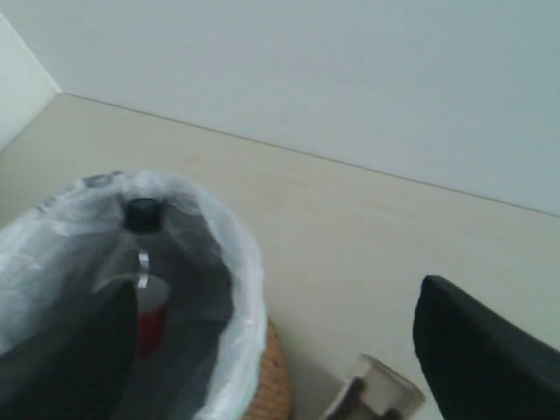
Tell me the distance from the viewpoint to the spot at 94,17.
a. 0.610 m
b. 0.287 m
a
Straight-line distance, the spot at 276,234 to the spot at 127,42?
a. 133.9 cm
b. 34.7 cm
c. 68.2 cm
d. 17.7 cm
b
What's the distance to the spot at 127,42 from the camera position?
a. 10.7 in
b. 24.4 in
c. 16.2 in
b
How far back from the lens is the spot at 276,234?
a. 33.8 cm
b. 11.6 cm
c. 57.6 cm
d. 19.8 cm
c
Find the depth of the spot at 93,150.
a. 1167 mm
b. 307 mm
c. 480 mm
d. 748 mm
d
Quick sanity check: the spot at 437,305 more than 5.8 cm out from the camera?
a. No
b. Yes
b
